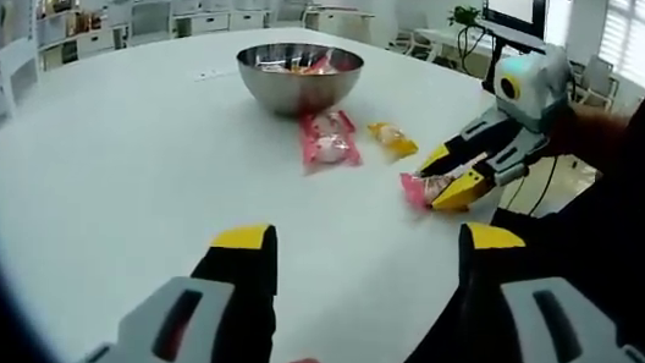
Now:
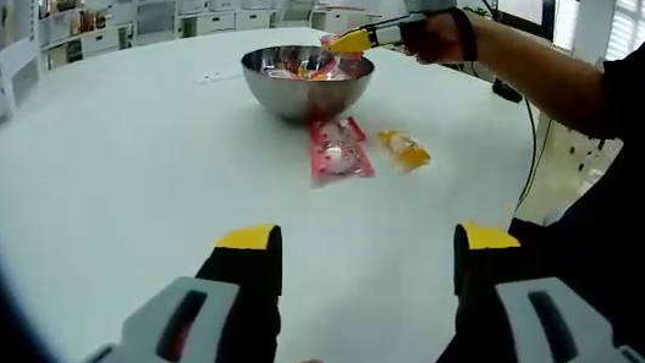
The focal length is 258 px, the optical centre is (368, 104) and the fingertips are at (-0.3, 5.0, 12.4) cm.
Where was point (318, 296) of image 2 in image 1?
[314, 294]
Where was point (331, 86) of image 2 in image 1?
[322, 80]
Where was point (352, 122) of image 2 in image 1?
[342, 115]
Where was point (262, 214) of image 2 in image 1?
[256, 207]
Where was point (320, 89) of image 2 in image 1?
[312, 83]
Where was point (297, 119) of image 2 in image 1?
[289, 112]
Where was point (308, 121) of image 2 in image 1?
[300, 114]
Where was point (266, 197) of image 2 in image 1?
[261, 189]
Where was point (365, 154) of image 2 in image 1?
[354, 144]
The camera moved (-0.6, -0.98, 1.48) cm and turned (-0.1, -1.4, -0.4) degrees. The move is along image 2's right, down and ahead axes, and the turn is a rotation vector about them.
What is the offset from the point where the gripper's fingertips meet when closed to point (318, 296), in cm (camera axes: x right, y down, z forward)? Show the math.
Match in image 1: (314, 294)
Lens distortion: too large to triangulate
Depth by eye ≈ 14.5 cm
Right of the camera ≈ -3.6 cm
Down from the camera ≈ 13.7 cm
Offset = (right, down, depth) - fingertips = (-3.6, 13.7, 14.5) - (-0.3, 5.0, 12.4) = (-3.3, 8.7, 2.1) cm
Between the fingers? no
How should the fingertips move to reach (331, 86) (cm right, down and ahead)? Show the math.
Match in image 1: (322, 80)
Lens distortion: small
With the camera's turn undone = (322, 80) rotated by (0.1, 1.4, 0.4) degrees = (329, 79)
Disparity in y = 79 - 86 = -7 px, too small to triangulate
Depth by eye ≈ 30.2 cm
Right of the camera = (x - centre x) * depth / focal length = (331 - 368) * 30.2 / 258 = -4.3 cm
Down from the camera = (y - centre y) * depth / focal length = (86 - 104) * 30.2 / 258 = -2.1 cm
Offset = (right, down, depth) - fingertips = (-4.3, -2.1, 30.2) - (-0.3, 5.0, 12.4) = (-4.0, -7.1, 17.8) cm
Between the fingers? no
